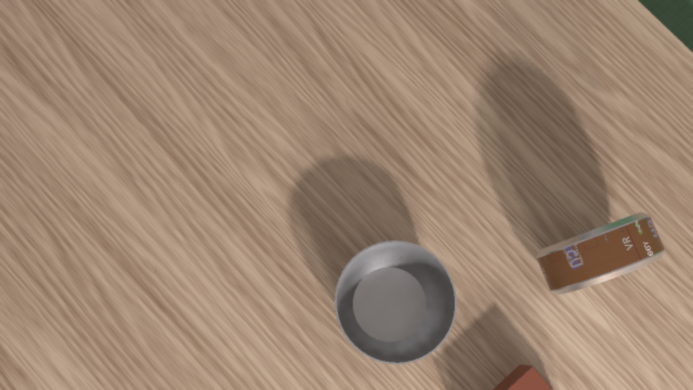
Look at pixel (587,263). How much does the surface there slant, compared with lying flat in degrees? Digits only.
37
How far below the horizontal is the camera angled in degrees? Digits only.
78
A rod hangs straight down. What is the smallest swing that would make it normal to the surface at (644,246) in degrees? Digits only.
20
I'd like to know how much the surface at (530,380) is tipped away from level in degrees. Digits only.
0
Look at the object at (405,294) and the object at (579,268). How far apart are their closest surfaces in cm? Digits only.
6.7
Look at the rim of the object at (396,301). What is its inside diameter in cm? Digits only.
8.4
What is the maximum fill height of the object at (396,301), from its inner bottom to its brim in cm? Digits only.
3.9
